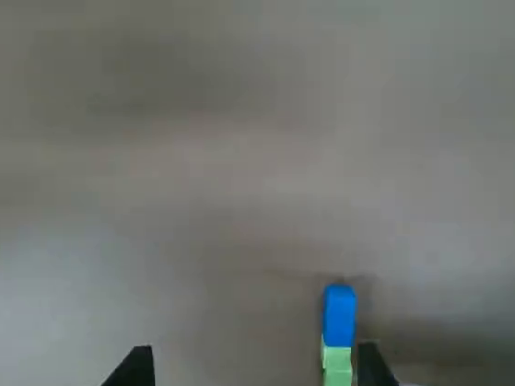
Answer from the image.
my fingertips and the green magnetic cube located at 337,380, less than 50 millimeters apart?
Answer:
no
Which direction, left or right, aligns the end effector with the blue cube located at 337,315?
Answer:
right
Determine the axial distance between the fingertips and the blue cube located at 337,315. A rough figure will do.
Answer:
83 millimeters
